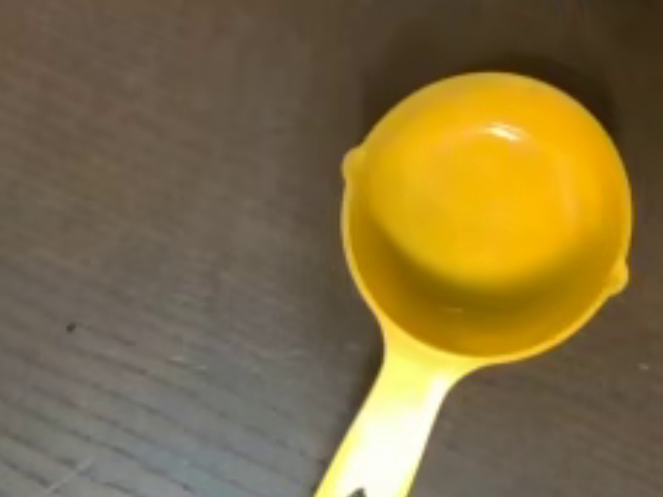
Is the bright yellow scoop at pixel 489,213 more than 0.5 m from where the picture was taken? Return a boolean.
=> False
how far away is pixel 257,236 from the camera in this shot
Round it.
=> 25 cm
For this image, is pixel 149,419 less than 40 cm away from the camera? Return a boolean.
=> True
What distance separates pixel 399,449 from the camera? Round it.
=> 22 cm
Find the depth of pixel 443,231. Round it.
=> 24 cm
